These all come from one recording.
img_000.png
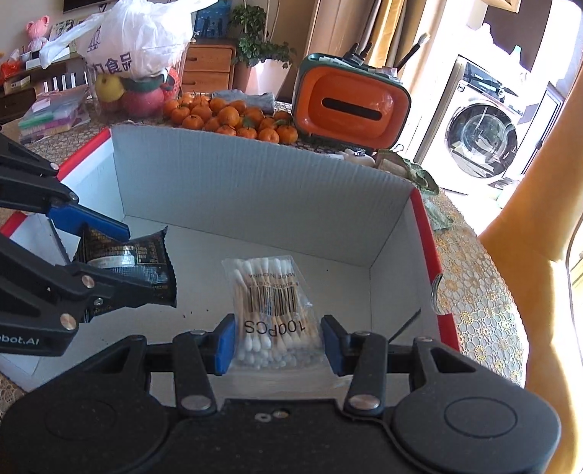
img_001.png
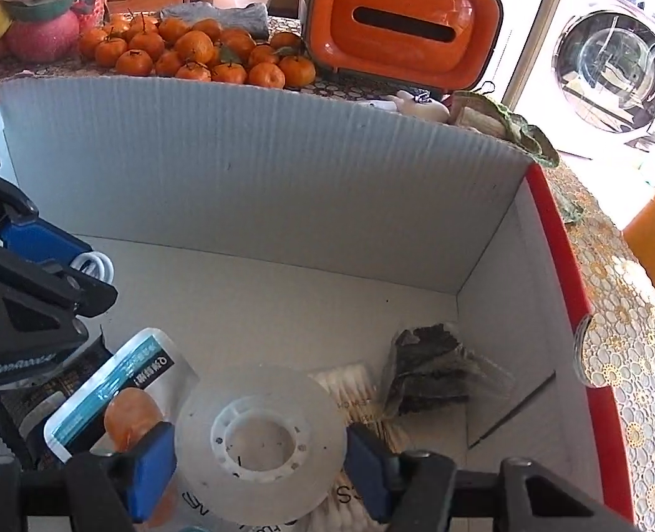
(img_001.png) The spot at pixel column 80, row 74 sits 16 inches from the camera.
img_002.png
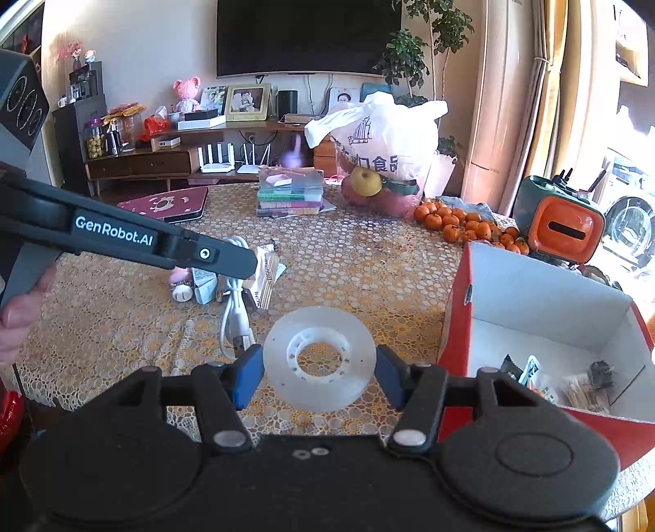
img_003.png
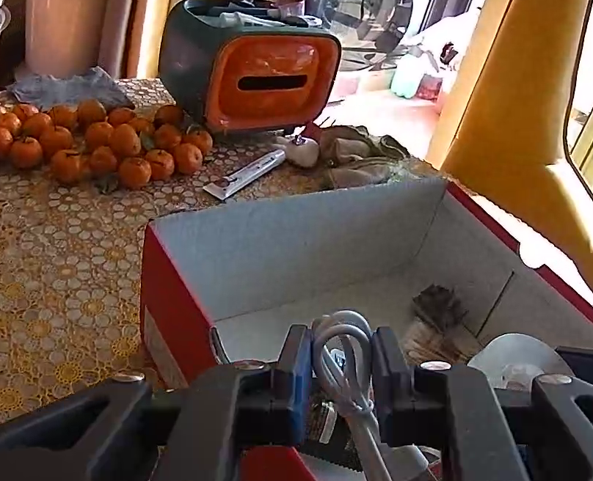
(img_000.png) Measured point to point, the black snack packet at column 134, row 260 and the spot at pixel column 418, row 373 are 6 inches apart.
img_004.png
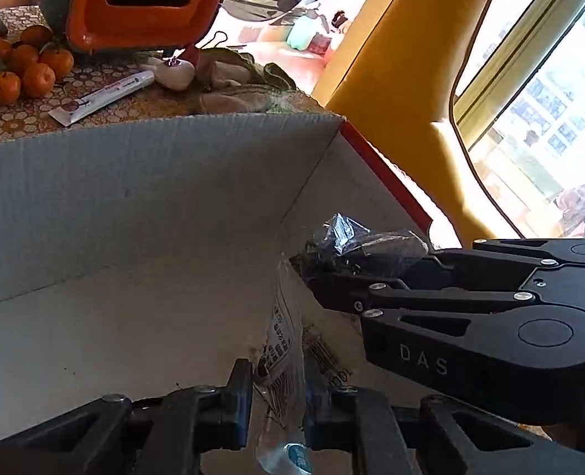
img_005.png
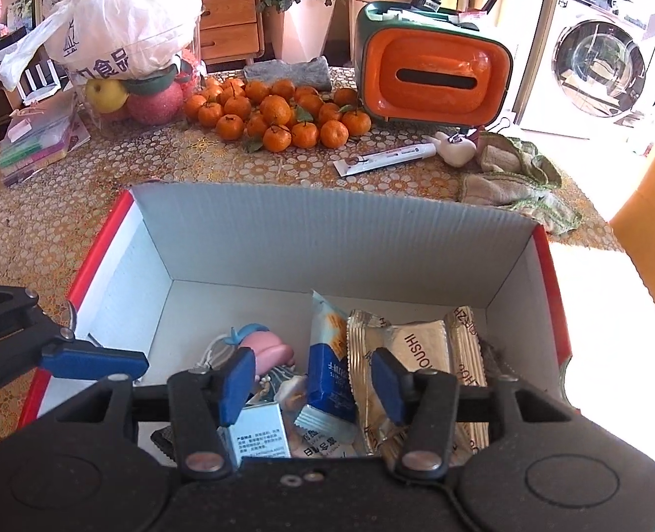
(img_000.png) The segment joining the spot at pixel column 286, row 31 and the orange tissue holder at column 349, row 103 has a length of 54 inches.
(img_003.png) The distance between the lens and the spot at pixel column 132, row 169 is 21 inches.
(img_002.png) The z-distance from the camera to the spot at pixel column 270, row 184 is 24 inches.
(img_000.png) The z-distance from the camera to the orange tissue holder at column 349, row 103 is 17 inches.
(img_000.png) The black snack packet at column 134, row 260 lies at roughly 6 inches from the camera.
